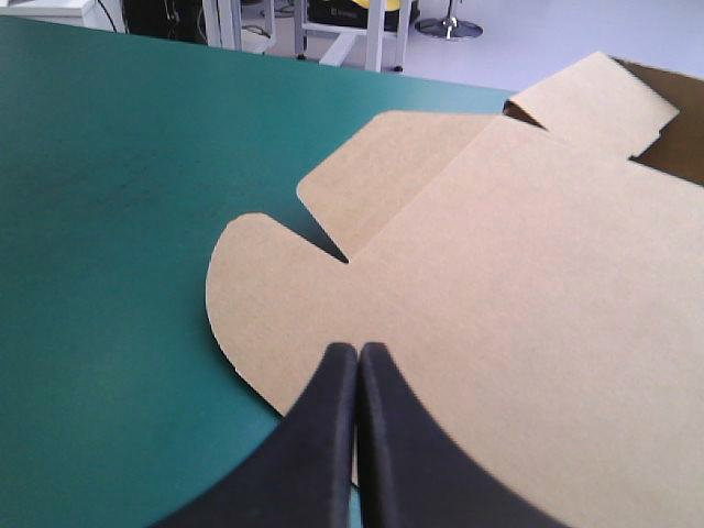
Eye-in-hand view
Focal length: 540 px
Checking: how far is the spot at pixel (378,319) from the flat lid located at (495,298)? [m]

approx 0.072 m

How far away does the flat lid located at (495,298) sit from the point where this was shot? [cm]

Its depth is about 33.1 cm.

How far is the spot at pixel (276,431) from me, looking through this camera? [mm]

Close to 82 mm.

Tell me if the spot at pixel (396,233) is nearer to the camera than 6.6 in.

nope

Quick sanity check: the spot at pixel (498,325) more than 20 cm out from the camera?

yep

